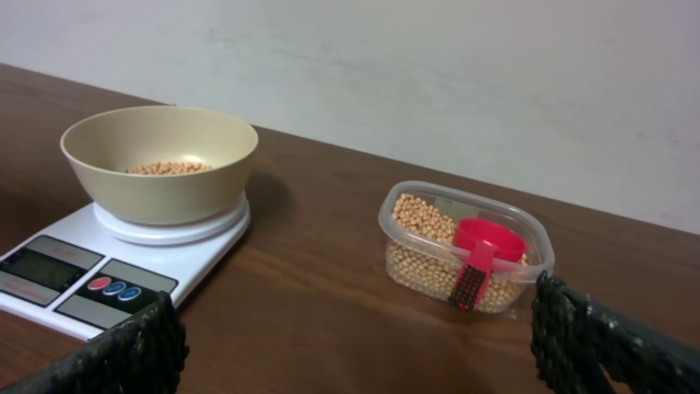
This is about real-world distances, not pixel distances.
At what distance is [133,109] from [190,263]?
19.0cm

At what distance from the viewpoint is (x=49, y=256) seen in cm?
29.2

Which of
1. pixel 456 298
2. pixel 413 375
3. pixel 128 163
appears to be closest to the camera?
pixel 456 298

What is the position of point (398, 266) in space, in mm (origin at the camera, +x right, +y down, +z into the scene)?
(49, 67, 336)

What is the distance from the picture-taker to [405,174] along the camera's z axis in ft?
1.897

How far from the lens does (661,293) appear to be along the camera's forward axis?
41.4cm

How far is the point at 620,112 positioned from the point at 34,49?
41.63 inches

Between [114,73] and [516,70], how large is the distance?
72.3 centimetres

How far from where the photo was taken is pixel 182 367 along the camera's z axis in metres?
0.099

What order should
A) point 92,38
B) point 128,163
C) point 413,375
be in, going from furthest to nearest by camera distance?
point 92,38 → point 128,163 → point 413,375

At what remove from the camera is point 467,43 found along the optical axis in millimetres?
519

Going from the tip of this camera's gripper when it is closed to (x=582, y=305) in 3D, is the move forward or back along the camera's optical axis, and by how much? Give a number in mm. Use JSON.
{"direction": "back", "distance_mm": 20}

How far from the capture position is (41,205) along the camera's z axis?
1.237 ft

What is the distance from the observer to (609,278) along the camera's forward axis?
42.3 centimetres

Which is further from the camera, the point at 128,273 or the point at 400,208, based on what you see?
the point at 400,208

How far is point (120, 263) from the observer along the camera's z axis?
0.294 metres

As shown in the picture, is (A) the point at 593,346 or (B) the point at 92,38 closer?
(A) the point at 593,346

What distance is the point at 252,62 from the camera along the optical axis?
1.992 feet

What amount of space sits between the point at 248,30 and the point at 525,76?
0.441 meters

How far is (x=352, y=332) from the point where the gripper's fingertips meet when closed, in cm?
21.7

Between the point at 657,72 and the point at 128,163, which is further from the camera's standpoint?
the point at 657,72

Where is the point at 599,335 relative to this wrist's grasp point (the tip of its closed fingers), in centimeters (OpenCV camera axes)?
(5.0, -0.8, -2.6)

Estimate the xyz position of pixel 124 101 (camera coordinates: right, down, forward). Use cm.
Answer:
(-42.0, -17.7, 66.4)

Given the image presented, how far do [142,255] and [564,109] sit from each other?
1.902ft

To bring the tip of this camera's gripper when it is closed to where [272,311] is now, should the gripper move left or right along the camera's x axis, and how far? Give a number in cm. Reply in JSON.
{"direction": "left", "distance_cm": 6.3}

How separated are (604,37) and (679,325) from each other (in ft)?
1.210

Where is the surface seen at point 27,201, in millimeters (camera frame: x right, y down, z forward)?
(-343, 7, 378)
